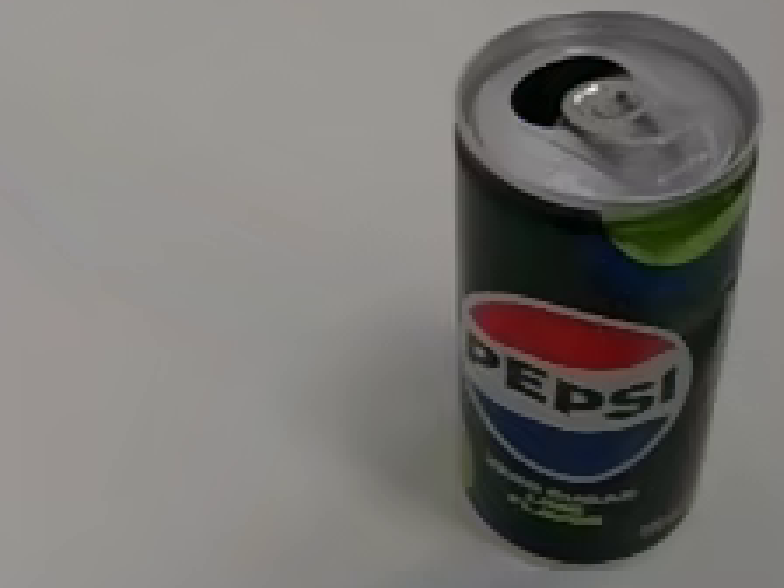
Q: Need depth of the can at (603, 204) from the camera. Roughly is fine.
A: 22 cm
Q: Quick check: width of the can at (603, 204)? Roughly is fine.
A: 5 cm
